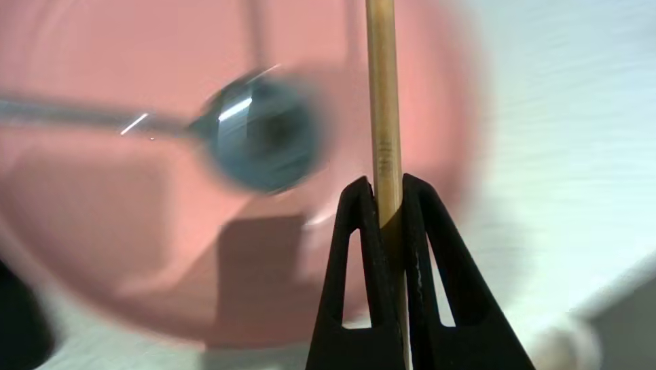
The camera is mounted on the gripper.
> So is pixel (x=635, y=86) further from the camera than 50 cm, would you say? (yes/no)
no
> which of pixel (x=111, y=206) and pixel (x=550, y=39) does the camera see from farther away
pixel (x=550, y=39)
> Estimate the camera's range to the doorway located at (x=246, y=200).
not visible
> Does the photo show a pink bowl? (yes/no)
yes
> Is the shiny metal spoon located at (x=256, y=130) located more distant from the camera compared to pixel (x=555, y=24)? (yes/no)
no
